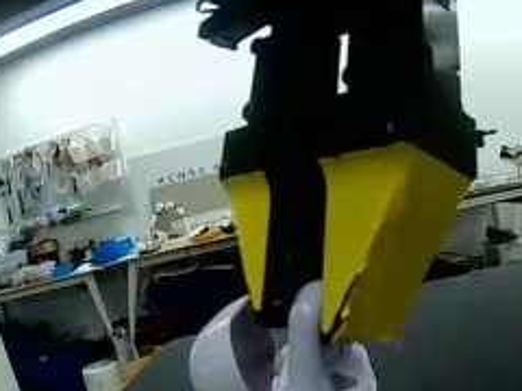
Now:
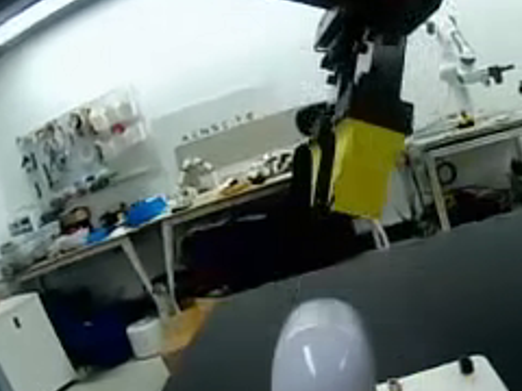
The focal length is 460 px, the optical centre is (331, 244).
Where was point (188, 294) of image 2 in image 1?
[148, 340]
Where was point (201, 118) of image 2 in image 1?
[178, 161]
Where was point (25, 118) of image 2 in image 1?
[5, 140]
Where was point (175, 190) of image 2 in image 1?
[145, 232]
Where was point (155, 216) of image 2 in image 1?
[122, 256]
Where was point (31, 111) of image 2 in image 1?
[12, 134]
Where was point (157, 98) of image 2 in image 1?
[137, 137]
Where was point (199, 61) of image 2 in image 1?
[182, 104]
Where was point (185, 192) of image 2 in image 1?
[155, 235]
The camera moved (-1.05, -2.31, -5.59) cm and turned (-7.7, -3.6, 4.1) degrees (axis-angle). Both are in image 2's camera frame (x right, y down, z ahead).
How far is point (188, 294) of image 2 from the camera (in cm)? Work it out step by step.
Same point in image 1: (148, 340)
Lens distortion: too large to triangulate
Depth by eye ≈ 282.6 cm
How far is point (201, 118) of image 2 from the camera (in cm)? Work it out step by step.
Same point in image 1: (178, 161)
Lens distortion: too large to triangulate
Depth by eye ≈ 304.9 cm
